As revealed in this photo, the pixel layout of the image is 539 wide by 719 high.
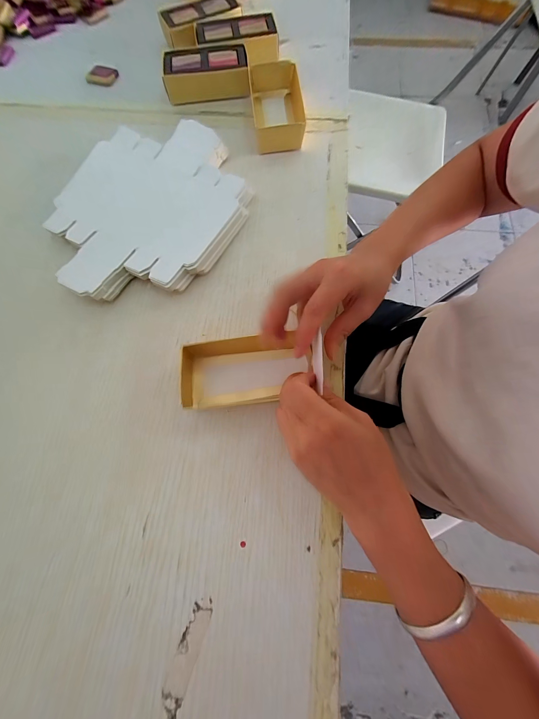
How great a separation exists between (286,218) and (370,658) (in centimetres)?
114.6

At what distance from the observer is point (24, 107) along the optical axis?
364 mm

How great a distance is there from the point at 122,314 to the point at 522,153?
396 millimetres

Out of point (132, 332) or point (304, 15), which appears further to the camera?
point (304, 15)

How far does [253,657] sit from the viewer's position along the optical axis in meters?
0.19

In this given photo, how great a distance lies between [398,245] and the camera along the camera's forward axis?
0.24 m

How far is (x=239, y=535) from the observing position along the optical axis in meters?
0.22

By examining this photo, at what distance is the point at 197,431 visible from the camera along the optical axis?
24.0 centimetres

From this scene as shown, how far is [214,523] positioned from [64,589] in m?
0.14

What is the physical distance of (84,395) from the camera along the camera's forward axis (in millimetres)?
258

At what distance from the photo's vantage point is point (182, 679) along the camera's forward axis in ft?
0.63

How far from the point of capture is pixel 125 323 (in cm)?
27.5

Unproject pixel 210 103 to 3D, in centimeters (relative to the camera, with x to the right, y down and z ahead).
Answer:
(-8.5, -36.6, 36.7)

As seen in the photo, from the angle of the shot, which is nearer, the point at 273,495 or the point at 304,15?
the point at 273,495

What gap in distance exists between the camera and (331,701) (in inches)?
7.19

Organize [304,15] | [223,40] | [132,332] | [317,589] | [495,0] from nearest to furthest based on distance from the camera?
[317,589] < [132,332] < [223,40] < [304,15] < [495,0]

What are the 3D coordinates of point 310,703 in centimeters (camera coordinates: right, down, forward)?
(3.0, 24.8, 18.5)

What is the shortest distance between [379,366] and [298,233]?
209 mm

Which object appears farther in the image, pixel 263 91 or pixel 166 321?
pixel 263 91

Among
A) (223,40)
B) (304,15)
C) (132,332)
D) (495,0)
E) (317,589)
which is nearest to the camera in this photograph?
(317,589)

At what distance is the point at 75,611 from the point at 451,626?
10.95 inches

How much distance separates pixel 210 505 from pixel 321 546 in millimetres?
98

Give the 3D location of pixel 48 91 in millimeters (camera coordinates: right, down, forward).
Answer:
(-327, -398, 381)
